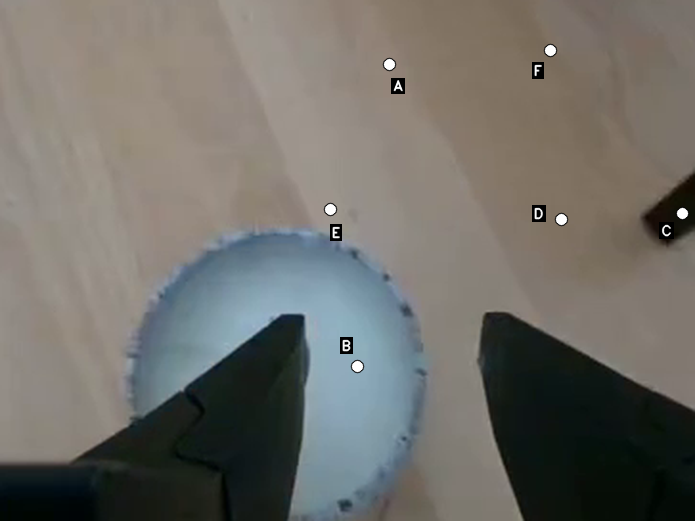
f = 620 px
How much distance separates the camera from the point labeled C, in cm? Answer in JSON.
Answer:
{"answer_cm": 16.2}
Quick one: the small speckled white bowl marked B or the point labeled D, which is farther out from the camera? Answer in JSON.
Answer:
{"answer": "point labeled D"}
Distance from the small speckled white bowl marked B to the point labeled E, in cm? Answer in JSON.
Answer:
{"answer_cm": 6.1}
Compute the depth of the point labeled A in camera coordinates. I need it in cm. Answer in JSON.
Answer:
{"answer_cm": 19.4}
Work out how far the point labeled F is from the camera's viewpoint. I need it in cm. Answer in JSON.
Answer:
{"answer_cm": 20.1}
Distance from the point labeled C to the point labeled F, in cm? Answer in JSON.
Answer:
{"answer_cm": 7.1}
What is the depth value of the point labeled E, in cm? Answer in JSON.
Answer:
{"answer_cm": 17.6}
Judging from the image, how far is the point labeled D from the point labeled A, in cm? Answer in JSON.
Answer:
{"answer_cm": 7.1}
